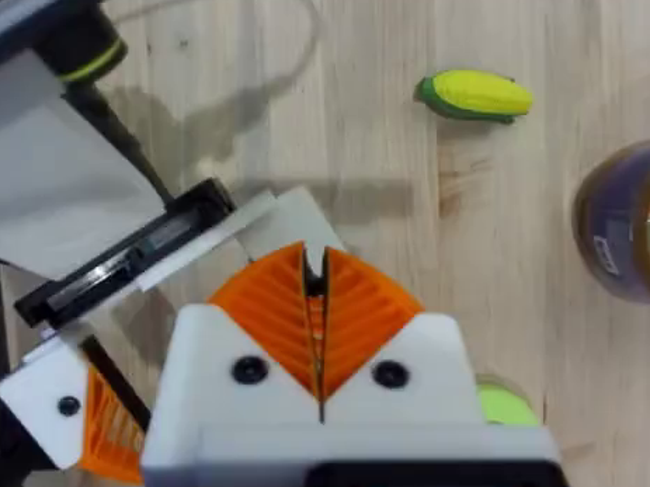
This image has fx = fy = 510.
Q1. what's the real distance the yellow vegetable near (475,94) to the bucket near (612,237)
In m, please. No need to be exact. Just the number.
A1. 0.15

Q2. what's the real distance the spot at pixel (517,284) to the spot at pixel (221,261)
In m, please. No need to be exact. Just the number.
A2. 0.25

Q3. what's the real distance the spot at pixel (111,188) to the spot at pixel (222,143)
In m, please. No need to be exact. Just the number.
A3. 0.23

